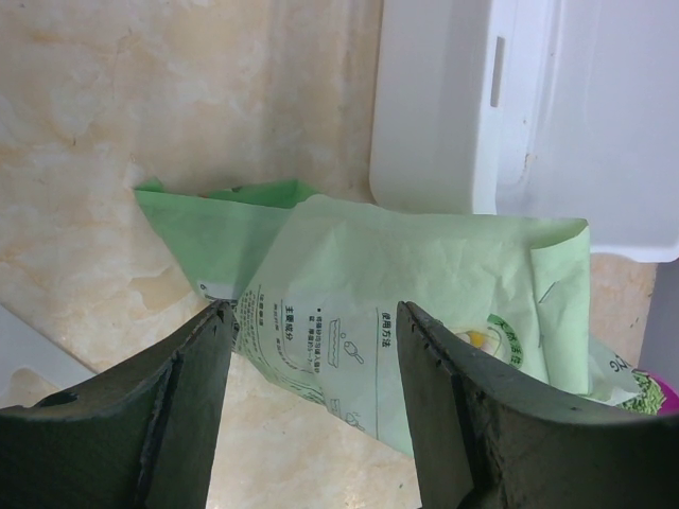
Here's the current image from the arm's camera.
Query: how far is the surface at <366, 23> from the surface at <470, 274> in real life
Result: 0.276 metres
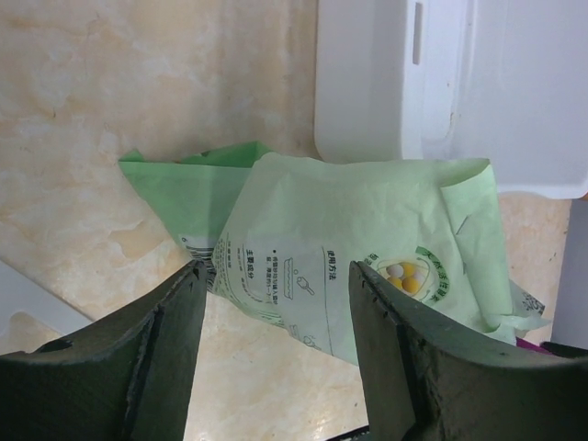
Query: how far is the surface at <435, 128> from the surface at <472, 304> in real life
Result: 0.342 metres
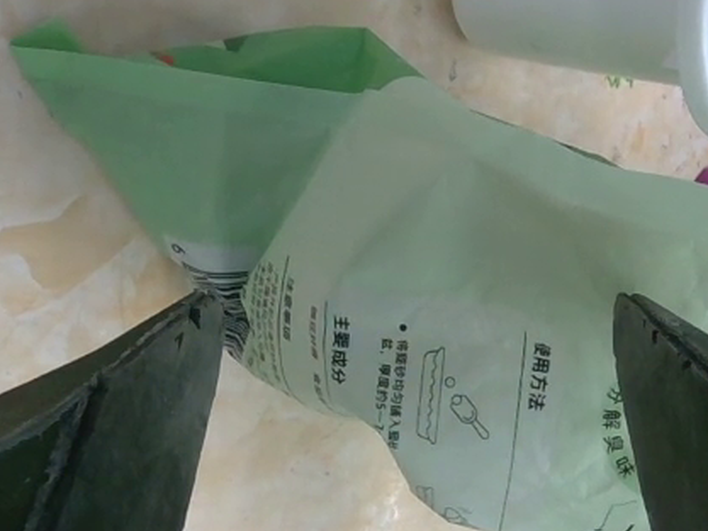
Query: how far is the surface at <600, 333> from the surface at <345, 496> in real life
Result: 0.240 metres
